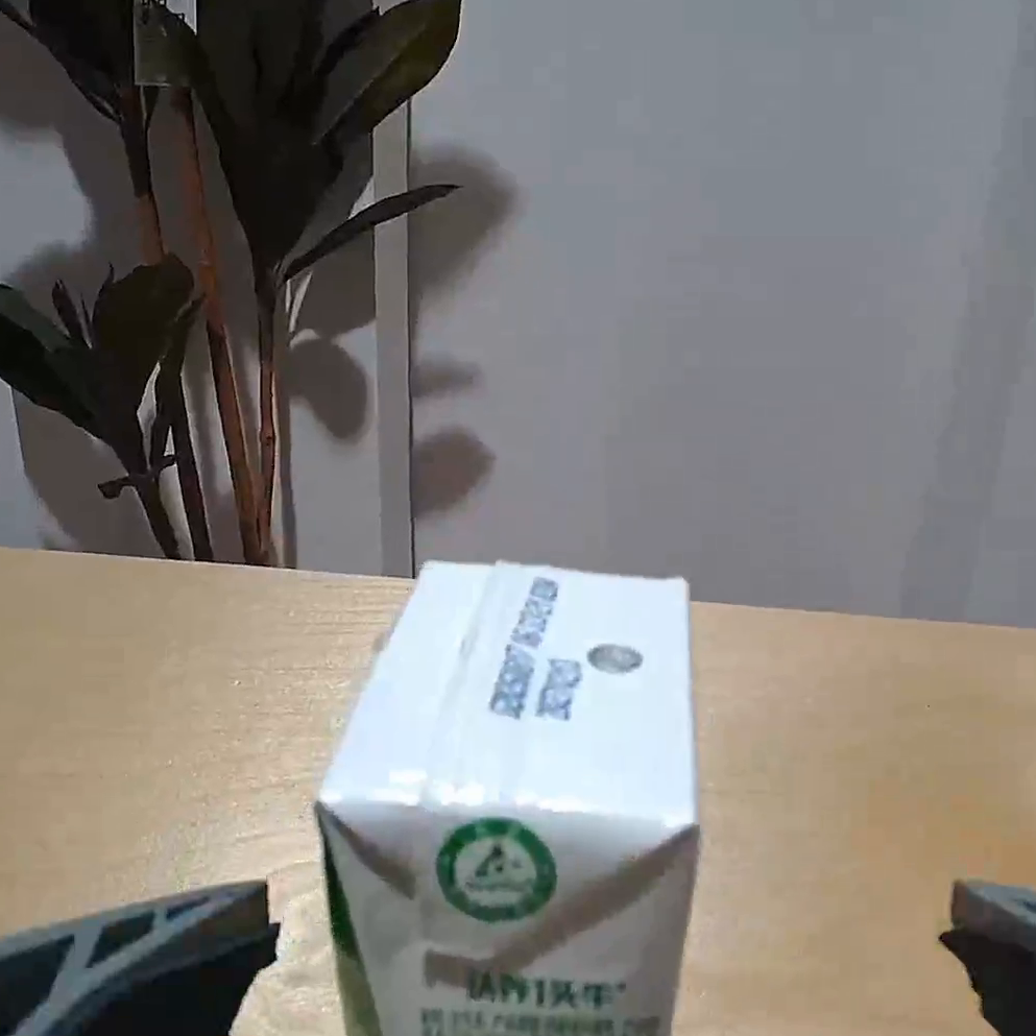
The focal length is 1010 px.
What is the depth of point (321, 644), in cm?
34.0
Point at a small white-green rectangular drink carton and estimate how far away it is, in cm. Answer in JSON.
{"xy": [506, 808], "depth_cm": 9.0}
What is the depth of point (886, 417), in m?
1.485
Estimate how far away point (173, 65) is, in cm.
92.9
